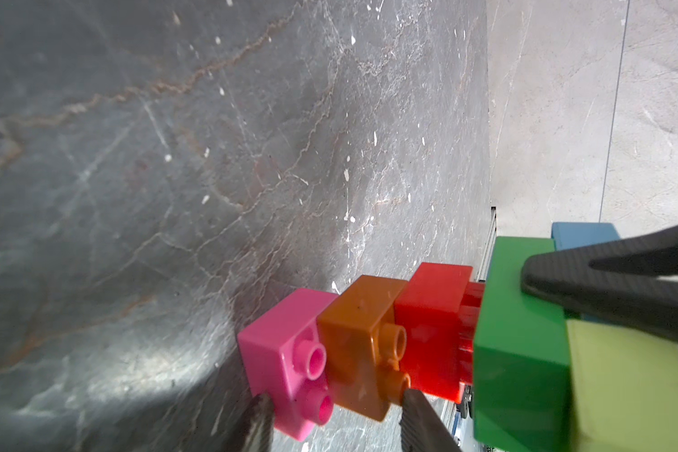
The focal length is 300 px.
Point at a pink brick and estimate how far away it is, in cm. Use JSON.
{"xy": [284, 355], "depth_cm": 7.9}
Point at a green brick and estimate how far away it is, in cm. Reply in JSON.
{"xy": [519, 344], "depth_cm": 6.7}
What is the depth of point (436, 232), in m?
0.26
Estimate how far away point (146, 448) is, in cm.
6.8
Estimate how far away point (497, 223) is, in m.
0.67
